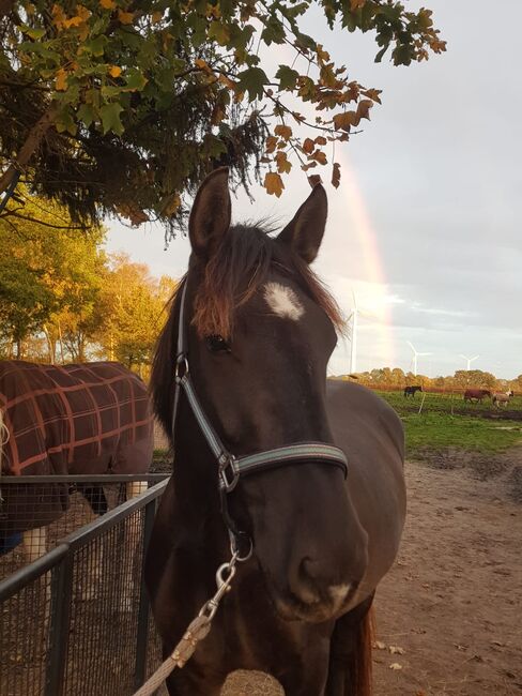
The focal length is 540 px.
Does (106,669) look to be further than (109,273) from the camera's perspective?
No

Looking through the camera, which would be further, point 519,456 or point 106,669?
point 519,456

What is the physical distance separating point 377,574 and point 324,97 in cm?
312

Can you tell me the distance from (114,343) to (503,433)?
2038 centimetres

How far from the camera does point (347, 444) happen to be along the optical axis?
3094mm

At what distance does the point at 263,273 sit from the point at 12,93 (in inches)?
171

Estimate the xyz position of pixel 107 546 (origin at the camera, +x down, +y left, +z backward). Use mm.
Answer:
(846, 654, -2307)

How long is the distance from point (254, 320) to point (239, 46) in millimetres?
2155

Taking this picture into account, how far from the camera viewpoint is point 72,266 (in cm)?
1931

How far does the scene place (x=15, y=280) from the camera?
15.4 m

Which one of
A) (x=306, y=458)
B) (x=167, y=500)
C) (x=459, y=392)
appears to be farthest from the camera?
(x=459, y=392)

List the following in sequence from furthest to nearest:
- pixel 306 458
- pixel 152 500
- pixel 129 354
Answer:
pixel 129 354 → pixel 152 500 → pixel 306 458

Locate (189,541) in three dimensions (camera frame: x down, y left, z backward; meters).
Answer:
(0.69, 0.25, -1.93)

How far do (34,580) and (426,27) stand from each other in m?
3.62

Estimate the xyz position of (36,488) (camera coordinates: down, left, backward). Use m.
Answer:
(0.85, 1.36, -3.29)

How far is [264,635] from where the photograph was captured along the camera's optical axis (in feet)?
6.29

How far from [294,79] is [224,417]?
243 centimetres

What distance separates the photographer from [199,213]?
5.61 feet

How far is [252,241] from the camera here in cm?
175

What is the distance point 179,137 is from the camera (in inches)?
188

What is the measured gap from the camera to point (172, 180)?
476 centimetres

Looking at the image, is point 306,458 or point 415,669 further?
point 415,669

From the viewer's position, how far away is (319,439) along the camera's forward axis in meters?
1.45
